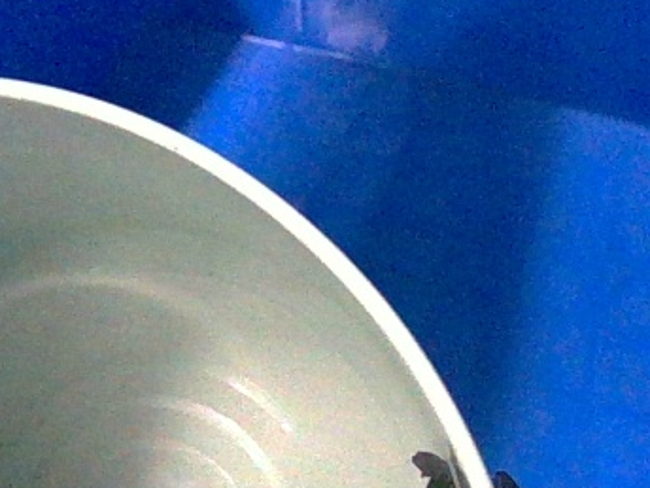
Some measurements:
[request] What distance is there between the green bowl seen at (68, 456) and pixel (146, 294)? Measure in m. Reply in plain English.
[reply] That's roughly 0.031 m.
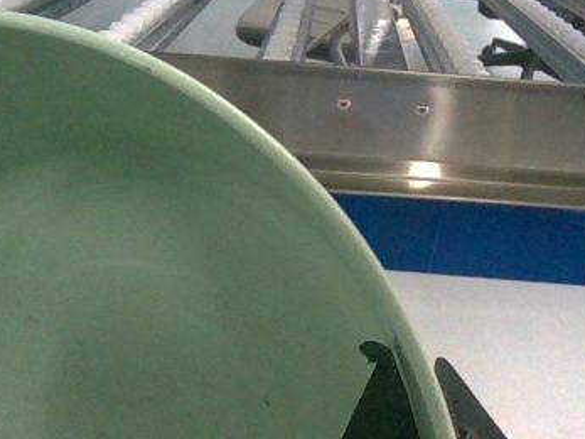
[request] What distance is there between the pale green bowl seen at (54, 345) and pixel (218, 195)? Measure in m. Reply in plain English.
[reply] That's roughly 0.047 m.
